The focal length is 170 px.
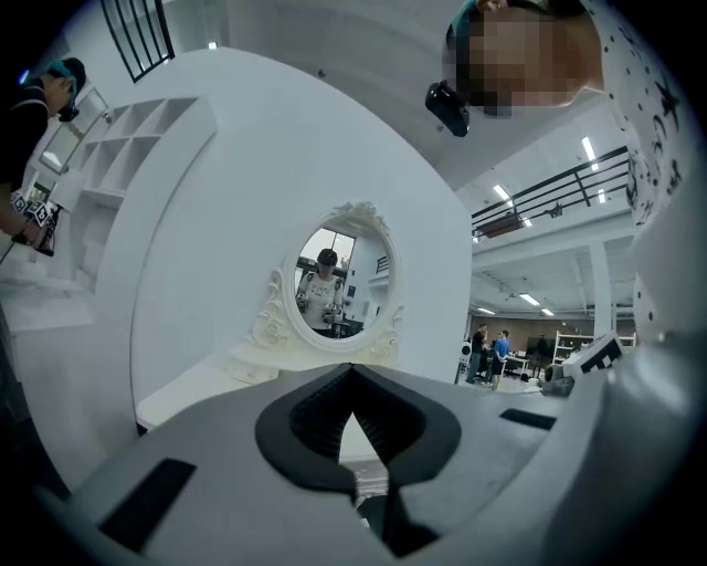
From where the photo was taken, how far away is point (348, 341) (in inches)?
28.14

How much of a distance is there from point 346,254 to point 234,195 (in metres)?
0.61

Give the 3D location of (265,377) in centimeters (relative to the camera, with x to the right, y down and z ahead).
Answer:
(-29.5, 31.9, 48.6)

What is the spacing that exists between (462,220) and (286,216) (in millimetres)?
1226

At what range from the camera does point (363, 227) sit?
80.5 cm

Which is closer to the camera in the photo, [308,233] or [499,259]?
[308,233]

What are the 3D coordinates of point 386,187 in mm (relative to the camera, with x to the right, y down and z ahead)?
(189, -547, 864)

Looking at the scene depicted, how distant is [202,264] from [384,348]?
2.970 ft

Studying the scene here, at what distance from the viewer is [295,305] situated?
64.6cm

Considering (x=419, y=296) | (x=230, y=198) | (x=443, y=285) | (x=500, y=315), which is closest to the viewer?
(x=230, y=198)

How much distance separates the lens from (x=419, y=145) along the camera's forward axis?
3527mm

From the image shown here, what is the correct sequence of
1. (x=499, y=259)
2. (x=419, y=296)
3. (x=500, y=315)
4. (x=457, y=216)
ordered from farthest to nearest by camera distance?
1. (x=500, y=315)
2. (x=499, y=259)
3. (x=457, y=216)
4. (x=419, y=296)

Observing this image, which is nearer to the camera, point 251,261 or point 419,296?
point 251,261

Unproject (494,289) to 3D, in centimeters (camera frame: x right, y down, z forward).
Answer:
(381.4, 15.1, 372.2)

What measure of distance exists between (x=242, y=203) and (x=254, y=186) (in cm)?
10.6

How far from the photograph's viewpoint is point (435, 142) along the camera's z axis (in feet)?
10.78

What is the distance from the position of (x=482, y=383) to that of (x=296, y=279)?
5.84 metres

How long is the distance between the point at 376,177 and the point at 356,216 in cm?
31.8

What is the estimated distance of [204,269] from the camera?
0.58 m

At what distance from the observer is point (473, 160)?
3246mm

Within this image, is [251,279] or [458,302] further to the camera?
[458,302]

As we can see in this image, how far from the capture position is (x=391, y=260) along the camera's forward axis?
81.9 cm

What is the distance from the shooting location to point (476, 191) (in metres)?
4.09
